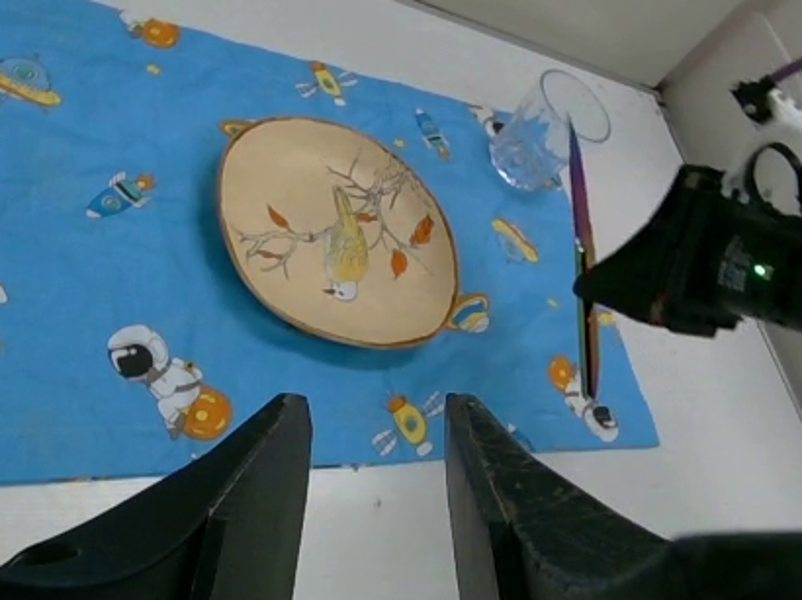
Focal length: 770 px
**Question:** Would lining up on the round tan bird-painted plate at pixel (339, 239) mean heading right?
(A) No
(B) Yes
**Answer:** (A)

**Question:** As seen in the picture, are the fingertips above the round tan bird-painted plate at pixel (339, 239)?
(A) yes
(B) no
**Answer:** (B)

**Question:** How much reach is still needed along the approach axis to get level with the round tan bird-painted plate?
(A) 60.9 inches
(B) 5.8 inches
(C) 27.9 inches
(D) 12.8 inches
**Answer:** (D)

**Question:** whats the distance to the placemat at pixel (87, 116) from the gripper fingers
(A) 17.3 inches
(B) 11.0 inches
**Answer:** (A)

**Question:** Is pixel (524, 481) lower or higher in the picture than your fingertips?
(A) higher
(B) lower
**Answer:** (B)

